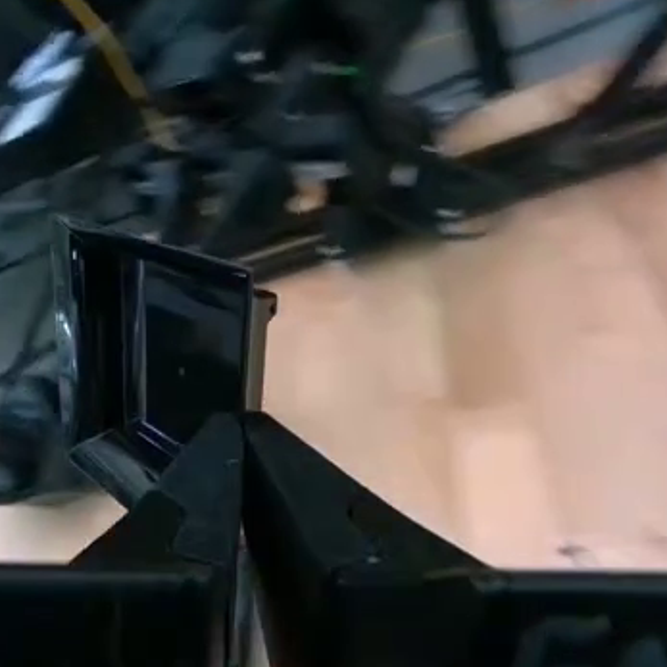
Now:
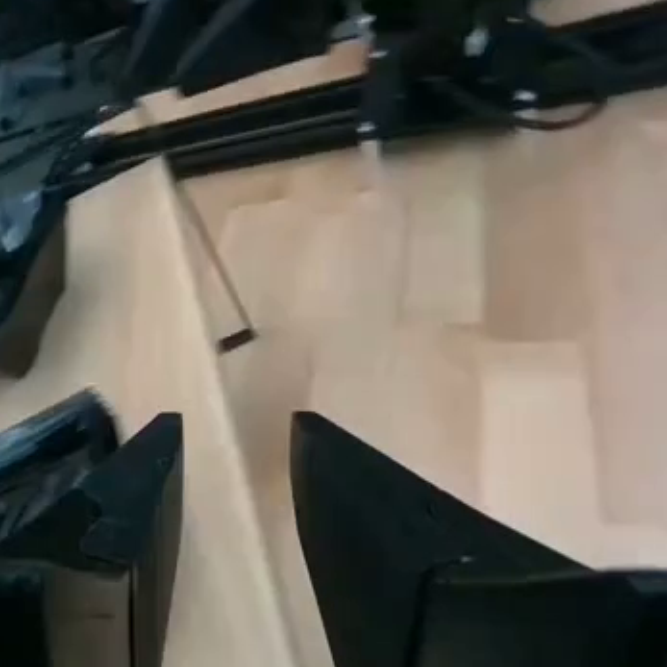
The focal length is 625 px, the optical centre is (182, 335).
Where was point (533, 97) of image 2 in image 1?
[453, 214]
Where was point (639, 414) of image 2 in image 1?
[574, 451]
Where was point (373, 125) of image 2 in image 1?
[341, 249]
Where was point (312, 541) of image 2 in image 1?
on the gripper
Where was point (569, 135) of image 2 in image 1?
[483, 240]
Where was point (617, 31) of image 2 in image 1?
[508, 155]
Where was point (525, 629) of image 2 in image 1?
on the gripper
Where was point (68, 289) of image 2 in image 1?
hidden
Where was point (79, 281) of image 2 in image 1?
hidden
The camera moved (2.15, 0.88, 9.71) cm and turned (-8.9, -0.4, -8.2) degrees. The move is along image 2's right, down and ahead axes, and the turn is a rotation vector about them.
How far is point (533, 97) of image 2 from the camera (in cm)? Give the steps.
Match in image 1: (453, 214)
Lens distortion: small
Without the rotation = (453, 214) rotated by (8.9, 0.4, 8.2) degrees = (491, 152)
Parallax in y = 152 - 97 = 55 px
Pixels from centre = 152 - 335 = -183 px
Depth = (focal length * move down - pixels from centre * move ahead) / parallax = (625 * 0.88 - (-183) * 9.71) / 55 = (550 - (-1776.93)) / 55 = 2326.93 / 55 = 42.3 cm
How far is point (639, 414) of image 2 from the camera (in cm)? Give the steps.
Match in image 1: (574, 451)
Lens distortion: small
Without the rotation = (574, 451) rotated by (8.9, 0.4, 8.2) degrees = (558, 407)
Parallax in x = 558 - 639 = -81 px
Pixels from centre = 558 - 182 = 376 px
Depth = (focal length * move right - pixels from centre * move ahead) / parallax = (625 * 2.15 - 376 * 9.71) / (-81) = (1343.75 - 3650.96) / (-81) = -2307.21 / (-81) = 28.5 cm
